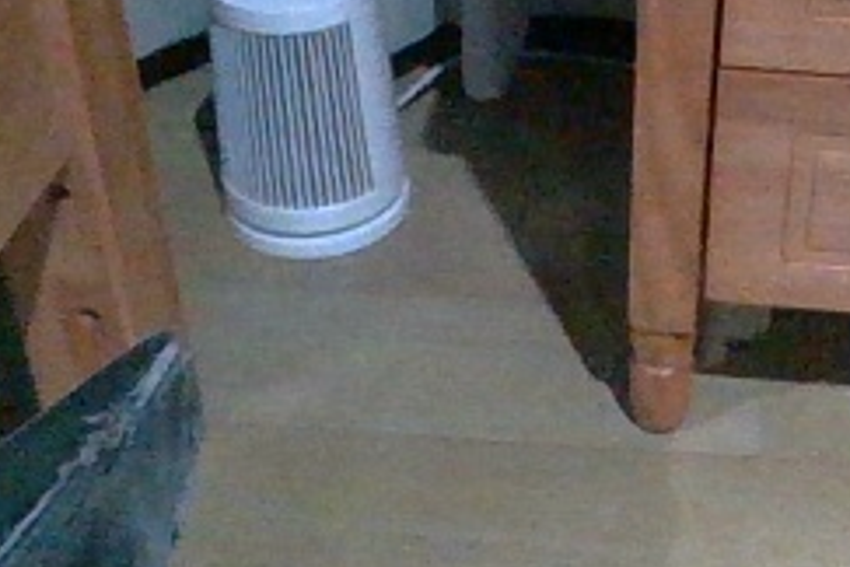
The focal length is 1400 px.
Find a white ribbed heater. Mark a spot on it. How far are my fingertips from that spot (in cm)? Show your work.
Where the fingertips would meet: pixel (747, 397), depth ≈ 10.2 cm
White ribbed heater: pixel (302, 75), depth ≈ 87.0 cm
Ahead = object depth − fingertip depth = 87.0 − 10.2 = 76.8 cm
Right of the fingertips ≈ -20.9 cm
Down from the fingertips ≈ -3.9 cm
Straight-line distance = √(ahead² + right² + down²) = √(76.8² + (-20.9)² + (-3.9)²) = 79.7 cm
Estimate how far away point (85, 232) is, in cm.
61.2
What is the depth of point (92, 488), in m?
0.083
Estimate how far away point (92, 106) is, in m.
0.593
